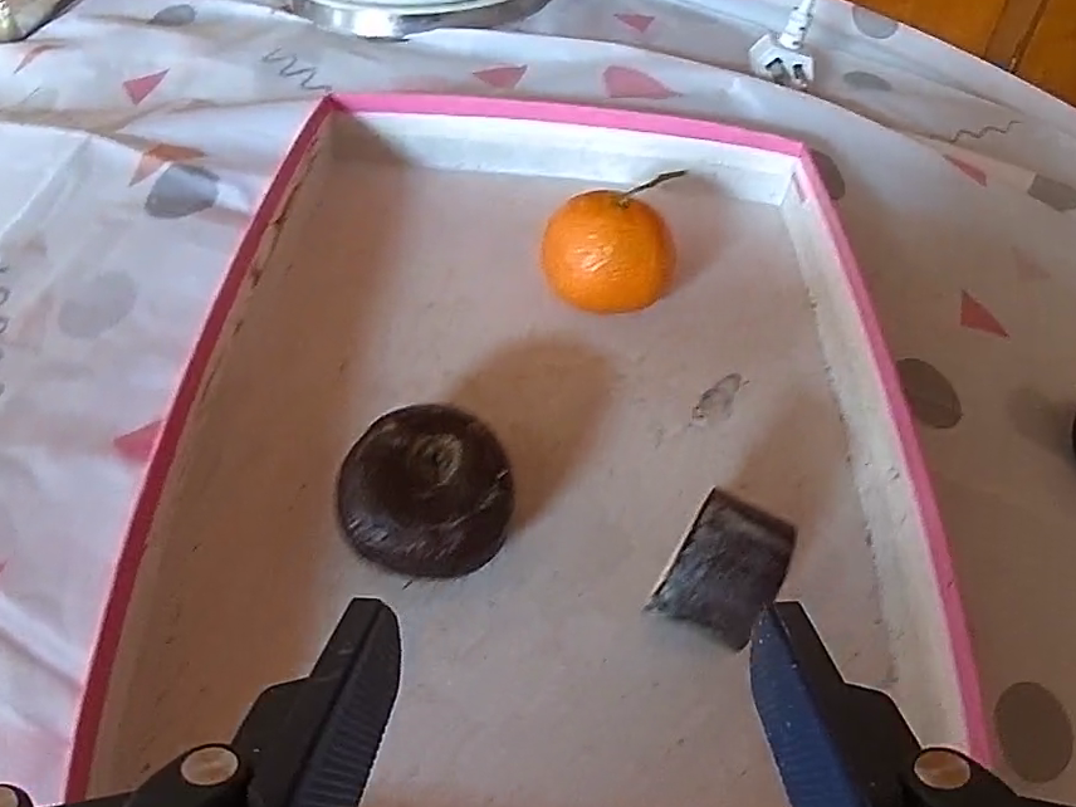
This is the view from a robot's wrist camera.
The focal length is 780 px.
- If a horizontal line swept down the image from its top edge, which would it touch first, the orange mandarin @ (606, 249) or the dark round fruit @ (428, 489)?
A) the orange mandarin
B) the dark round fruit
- A
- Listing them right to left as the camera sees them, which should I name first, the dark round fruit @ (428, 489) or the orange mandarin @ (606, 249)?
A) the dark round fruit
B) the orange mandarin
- B
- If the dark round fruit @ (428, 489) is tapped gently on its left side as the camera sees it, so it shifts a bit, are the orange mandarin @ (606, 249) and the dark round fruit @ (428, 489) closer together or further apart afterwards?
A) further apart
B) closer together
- B
